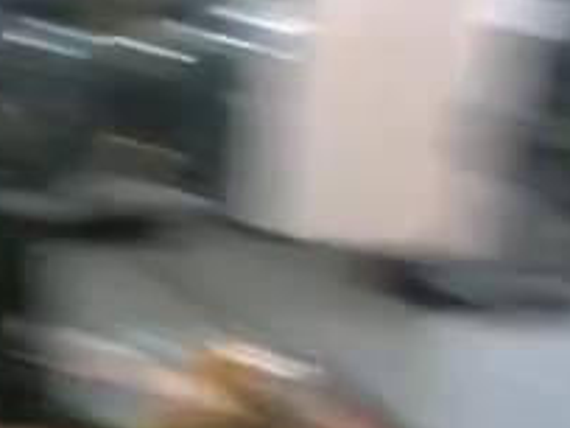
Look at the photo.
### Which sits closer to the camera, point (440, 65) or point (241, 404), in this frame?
point (241, 404)

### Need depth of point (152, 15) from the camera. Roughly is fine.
2.7 m

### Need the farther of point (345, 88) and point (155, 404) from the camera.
point (345, 88)

